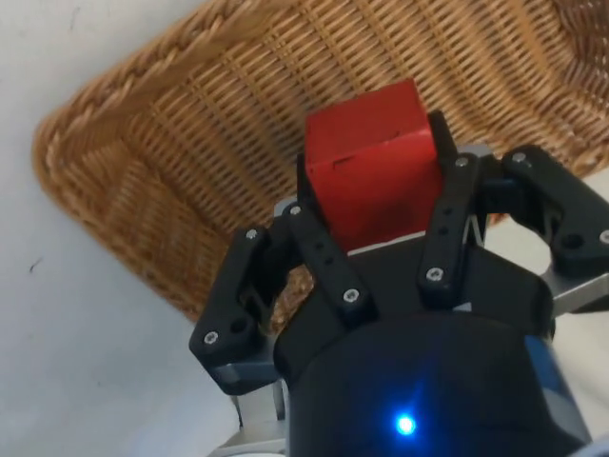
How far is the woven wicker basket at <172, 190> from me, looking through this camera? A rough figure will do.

About 35 centimeters

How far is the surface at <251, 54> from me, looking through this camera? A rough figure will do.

About 31 centimeters

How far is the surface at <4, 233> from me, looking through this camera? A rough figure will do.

About 38 centimeters

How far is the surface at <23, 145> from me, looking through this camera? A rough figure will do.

About 34 centimeters

